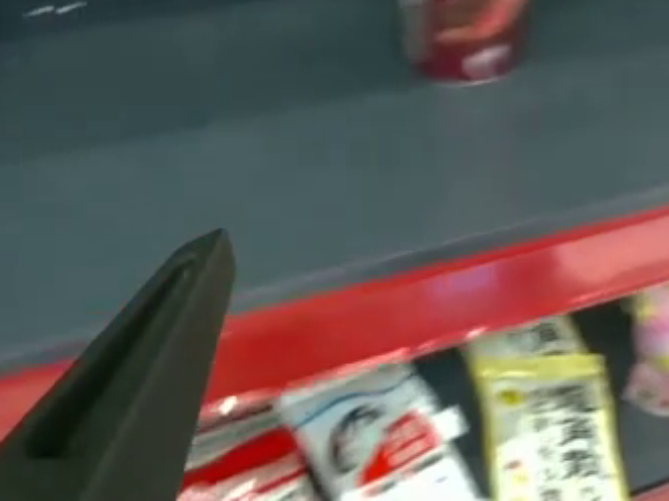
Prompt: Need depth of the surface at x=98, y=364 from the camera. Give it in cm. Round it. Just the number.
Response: 10

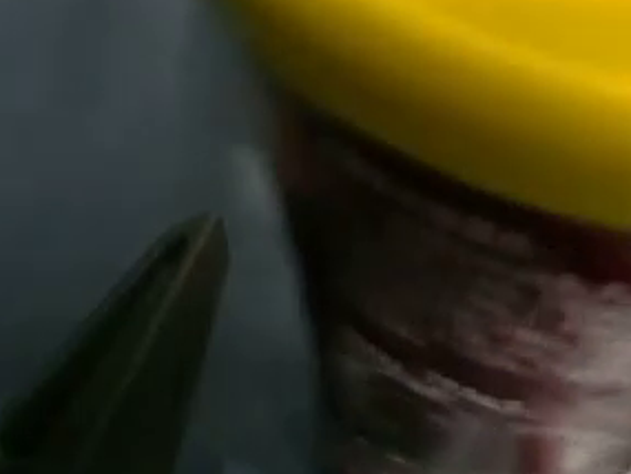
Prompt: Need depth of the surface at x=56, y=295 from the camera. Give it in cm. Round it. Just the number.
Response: 26

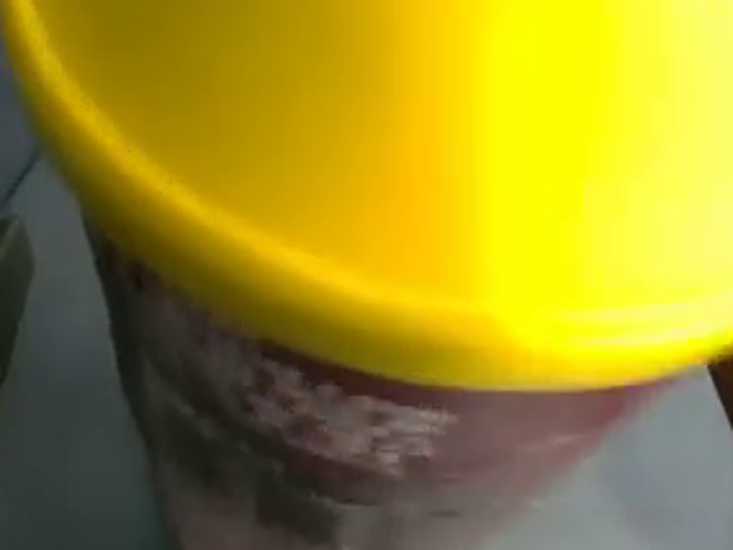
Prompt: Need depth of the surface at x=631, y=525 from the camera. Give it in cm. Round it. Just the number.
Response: 25

